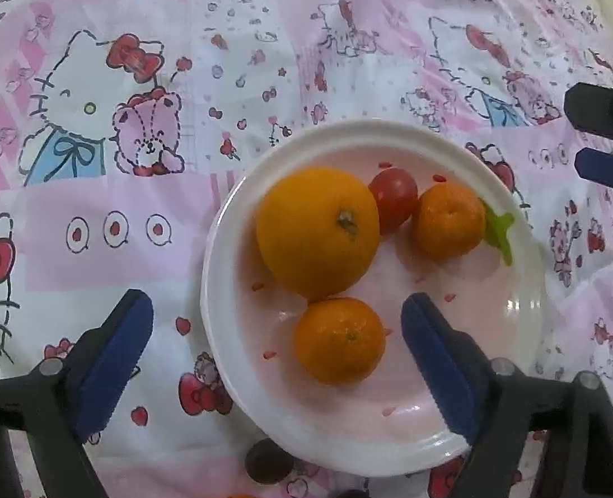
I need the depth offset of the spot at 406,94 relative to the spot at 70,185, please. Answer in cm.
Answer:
7.8
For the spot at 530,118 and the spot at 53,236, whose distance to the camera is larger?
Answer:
spot at 530,118
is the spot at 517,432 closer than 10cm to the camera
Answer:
Yes.
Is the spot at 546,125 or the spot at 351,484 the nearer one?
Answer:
spot at 351,484
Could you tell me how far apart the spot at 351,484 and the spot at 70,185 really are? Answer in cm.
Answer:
22.5
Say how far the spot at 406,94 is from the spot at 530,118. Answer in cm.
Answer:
13.2
